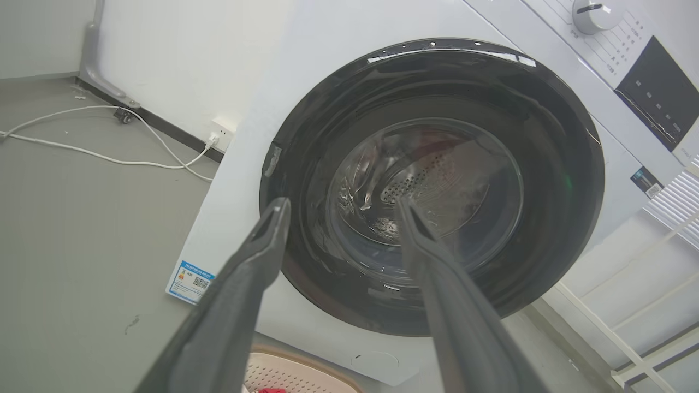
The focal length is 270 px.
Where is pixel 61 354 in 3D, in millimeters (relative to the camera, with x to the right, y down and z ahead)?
(-486, 284, 415)

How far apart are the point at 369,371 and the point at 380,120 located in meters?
0.643

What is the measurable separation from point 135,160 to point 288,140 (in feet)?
2.655

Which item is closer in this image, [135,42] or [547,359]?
[135,42]

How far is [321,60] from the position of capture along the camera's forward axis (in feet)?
1.077

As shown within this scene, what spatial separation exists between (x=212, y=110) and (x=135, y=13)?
0.384 meters

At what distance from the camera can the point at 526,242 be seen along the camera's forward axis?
1.361 feet

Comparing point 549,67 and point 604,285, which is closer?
point 549,67

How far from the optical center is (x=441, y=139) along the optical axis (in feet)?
1.307

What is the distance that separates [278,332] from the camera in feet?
2.033

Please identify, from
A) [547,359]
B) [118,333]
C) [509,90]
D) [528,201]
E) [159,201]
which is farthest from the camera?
[547,359]

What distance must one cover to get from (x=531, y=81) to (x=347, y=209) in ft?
1.051

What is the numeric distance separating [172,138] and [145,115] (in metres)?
0.133

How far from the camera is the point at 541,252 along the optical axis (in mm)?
411

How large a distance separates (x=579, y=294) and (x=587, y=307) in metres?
0.100

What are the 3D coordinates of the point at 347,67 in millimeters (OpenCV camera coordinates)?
(-2, -140, 311)

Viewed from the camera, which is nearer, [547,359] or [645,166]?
[645,166]

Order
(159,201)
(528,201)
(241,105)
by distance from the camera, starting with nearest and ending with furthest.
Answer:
(528,201) → (159,201) → (241,105)

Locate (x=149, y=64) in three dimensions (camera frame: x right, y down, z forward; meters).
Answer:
(-0.720, -0.448, 0.941)

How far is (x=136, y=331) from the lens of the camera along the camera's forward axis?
0.508m

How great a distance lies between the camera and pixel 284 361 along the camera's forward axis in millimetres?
481

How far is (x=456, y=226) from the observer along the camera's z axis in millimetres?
487

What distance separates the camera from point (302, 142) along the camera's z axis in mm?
359
